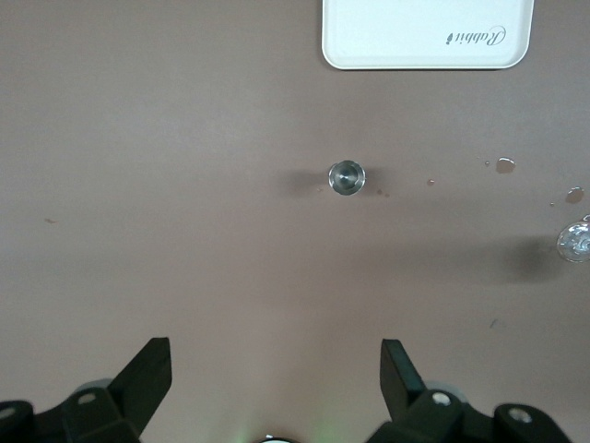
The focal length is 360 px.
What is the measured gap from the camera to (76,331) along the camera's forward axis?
0.673 m

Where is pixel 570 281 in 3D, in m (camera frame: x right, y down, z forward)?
(0.463, 0.096, 0.602)

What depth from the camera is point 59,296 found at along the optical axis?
2.170ft

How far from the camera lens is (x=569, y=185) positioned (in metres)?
0.573

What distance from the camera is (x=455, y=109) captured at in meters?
0.561

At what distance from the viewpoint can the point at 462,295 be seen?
2.022 feet

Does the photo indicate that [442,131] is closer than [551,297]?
Yes

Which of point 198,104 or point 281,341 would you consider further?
point 281,341

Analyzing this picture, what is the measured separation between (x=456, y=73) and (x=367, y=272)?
0.349m

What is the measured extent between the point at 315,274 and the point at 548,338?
1.396 feet

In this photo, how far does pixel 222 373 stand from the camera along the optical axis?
0.672 metres

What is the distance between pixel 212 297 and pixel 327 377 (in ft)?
0.852

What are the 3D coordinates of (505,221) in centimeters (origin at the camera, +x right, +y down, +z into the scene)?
(34.5, -0.6, 58.9)

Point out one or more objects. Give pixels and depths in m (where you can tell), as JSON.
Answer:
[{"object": "clear stemmed glass", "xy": [575, 243]}, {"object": "tiny silvery jigger", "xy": [347, 177], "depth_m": 0.492}, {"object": "cream tray", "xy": [427, 34], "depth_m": 0.540}]

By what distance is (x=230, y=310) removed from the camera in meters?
0.646

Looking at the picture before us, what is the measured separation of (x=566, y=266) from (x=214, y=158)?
0.620 metres

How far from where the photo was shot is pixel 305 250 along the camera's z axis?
0.617 meters
